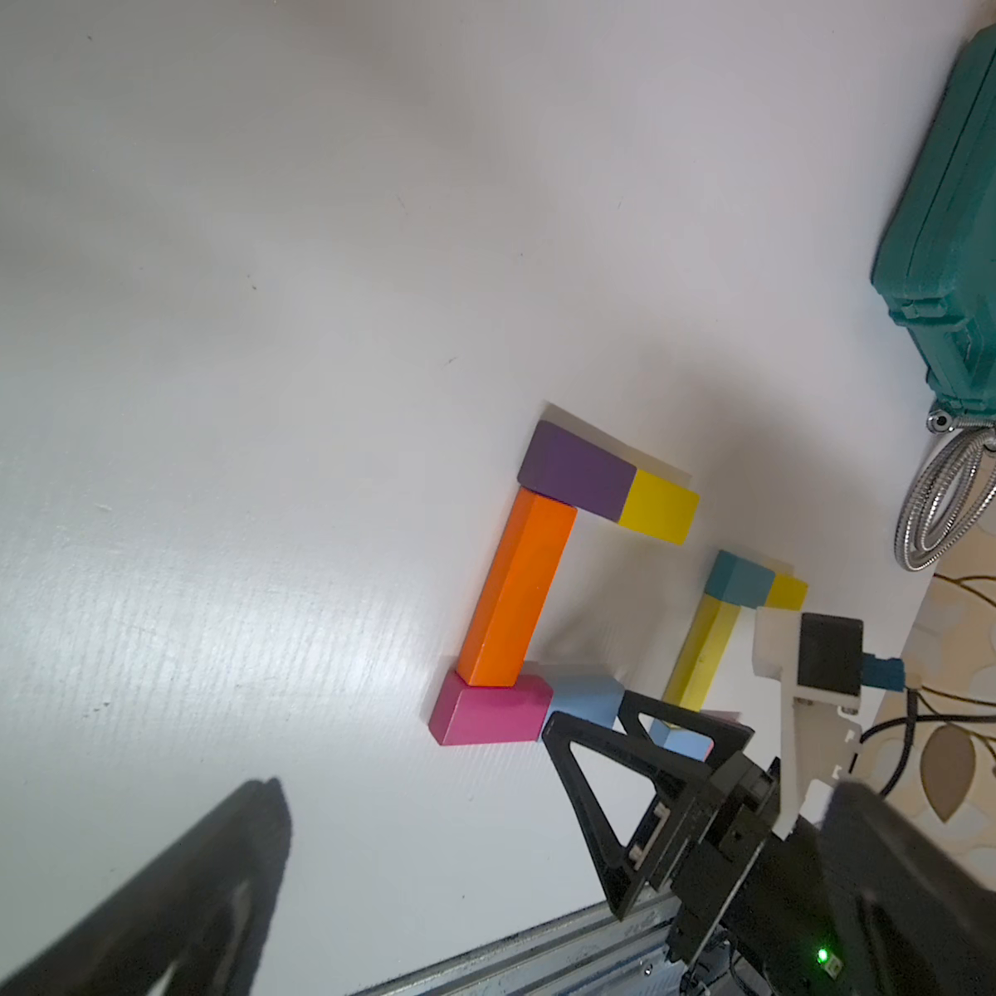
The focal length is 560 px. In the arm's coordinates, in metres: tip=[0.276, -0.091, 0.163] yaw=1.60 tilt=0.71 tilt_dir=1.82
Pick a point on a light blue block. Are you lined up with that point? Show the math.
Light blue block: pixel (588, 696)
Going straight down, the gripper lands at: (295, 537)
Offset right in the picture ≈ 0.143 m
Offset up in the picture ≈ -0.131 m
Picture right, in the arm's axes = (cos(yaw), sin(yaw)) = (cos(1.60), sin(1.60)) = (-0.029, 1.000)
Picture up, in the arm's axes = (-sin(yaw), cos(yaw)) = (-1.000, -0.029)
Move = offset right × picture right + offset up × picture up = 0.143 × (-0.029, 1.000) + (-0.131) × (-1.000, -0.029) = (0.127, 0.147) m
Target = tip + move = (0.276, -0.091) + (0.127, 0.147) = (0.403, 0.056) m
Length of the move = √(0.127² + 0.147²) = 0.194 m
Lined up (within 0.02 m)? 0.194 ≥ 0.02, so no
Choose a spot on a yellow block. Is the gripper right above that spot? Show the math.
Yellow block: pixel (660, 506)
Going straight down, the gripper lands at: (295, 537)
Offset right in the picture ≈ 0.178 m
Offset up in the picture ≈ -0.024 m (as if seen from straight overhead; perspective puts the point's pixel above the landing spot)
Picture right, in the arm's axes = (cos(yaw), sin(yaw)) = (cos(1.60), sin(1.60)) = (-0.029, 1.000)
Picture up, in the arm's axes = (-sin(yaw), cos(yaw)) = (-1.000, -0.029)
Move = offset right × picture right + offset up × picture up = 0.178 × (-0.029, 1.000) + (-0.024) × (-1.000, -0.029) = (0.019, 0.179) m
Target = tip + move = (0.276, -0.091) + (0.019, 0.179) = (0.295, 0.088) m
Length of the move = √(0.019² + 0.179²) = 0.180 m
Lined up (within 0.02 m)? 0.180 ≥ 0.02, so no
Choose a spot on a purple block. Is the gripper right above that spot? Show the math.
Purple block: pixel (571, 471)
Going straight down, the gripper lands at: (295, 537)
Offset right in the picture ≈ 0.117 m
Offset up in the picture ≈ 0.006 m
Picture right, in the arm's axes = (cos(yaw), sin(yaw)) = (cos(1.60), sin(1.60)) = (-0.029, 1.000)
Picture up, in the arm's axes = (-sin(yaw), cos(yaw)) = (-1.000, -0.029)
Move = offset right × picture right + offset up × picture up = 0.117 × (-0.029, 1.000) + 0.006 × (-1.000, -0.029) = (-0.009, 0.117) m
Target = tip + move = (0.276, -0.091) + (-0.009, 0.117) = (0.267, 0.026) m
Length of the move = √((-0.009)² + 0.117²) = 0.117 m
Lined up (within 0.02 m)? 0.117 ≥ 0.02, so no
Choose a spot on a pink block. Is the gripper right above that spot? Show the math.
Pink block: pixel (477, 714)
Going straight down, the gripper lands at: (295, 537)
Offset right in the picture ≈ 0.064 m
Offset up in the picture ≈ -0.097 m
Picture right, in the arm's axes = (cos(yaw), sin(yaw)) = (cos(1.60), sin(1.60)) = (-0.029, 1.000)
Picture up, in the arm's axes = (-sin(yaw), cos(yaw)) = (-1.000, -0.029)
Move = offset right × picture right + offset up × picture up = 0.064 × (-0.029, 1.000) + (-0.097) × (-1.000, -0.029) = (0.095, 0.067) m
Target = tip + move = (0.276, -0.091) + (0.095, 0.067) = (0.371, -0.024) m
Length of the move = √(0.095² + 0.067²) = 0.116 m
Lined up (within 0.02 m)? 0.116 ≥ 0.02, so no
